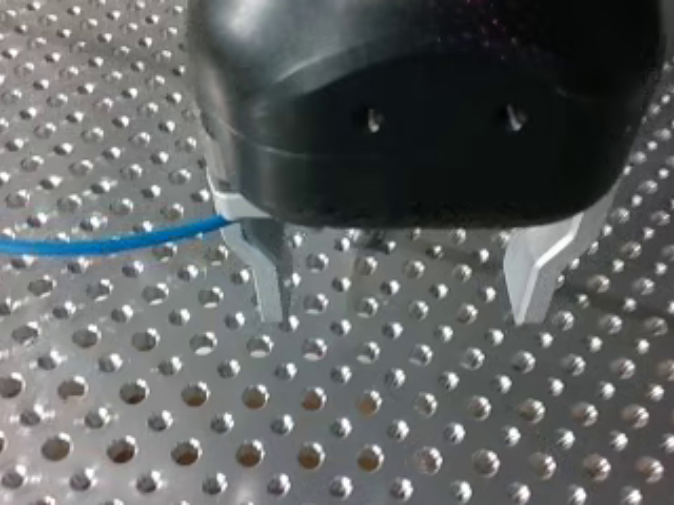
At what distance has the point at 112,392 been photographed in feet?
0.718

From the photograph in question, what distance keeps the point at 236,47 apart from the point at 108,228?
0.652 ft

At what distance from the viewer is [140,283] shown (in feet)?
0.806

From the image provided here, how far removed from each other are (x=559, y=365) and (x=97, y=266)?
182 millimetres

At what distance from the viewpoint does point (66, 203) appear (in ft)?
0.873

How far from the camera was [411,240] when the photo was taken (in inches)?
10.77

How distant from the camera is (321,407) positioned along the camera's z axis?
0.225 metres

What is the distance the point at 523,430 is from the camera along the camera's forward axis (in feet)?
0.748

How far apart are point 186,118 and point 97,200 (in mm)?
62

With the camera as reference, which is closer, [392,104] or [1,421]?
[392,104]

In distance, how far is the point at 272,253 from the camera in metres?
0.158

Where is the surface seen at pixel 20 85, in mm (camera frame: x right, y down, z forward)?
(-146, -77, 302)

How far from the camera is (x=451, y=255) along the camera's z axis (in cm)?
27.2

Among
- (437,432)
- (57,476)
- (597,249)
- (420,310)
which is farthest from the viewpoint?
(597,249)

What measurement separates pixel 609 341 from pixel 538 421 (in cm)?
5.1

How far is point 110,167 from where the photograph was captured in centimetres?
27.8

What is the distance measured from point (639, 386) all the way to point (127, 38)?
0.946ft

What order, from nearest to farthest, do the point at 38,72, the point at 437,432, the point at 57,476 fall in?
1. the point at 57,476
2. the point at 437,432
3. the point at 38,72

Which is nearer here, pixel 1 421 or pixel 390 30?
pixel 390 30

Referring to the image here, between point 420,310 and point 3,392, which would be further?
point 420,310

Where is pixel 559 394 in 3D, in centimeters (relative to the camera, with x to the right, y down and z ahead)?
(8.3, 5.3, 23.8)

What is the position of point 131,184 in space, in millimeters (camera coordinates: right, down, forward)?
(-87, -29, 274)

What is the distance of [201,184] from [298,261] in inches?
2.27
